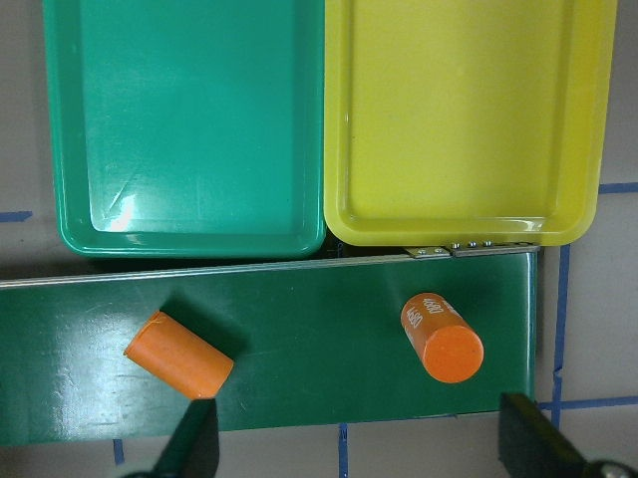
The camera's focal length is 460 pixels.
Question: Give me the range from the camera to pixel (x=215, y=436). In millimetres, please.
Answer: 144 mm

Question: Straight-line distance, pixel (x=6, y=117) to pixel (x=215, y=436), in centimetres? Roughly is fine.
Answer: 44 cm

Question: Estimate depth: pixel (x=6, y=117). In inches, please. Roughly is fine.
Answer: 17 in

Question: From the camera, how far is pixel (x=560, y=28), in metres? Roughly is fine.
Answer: 0.45 m

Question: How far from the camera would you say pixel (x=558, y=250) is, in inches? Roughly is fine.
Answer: 19 in

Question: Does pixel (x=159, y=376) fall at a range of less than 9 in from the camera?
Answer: No

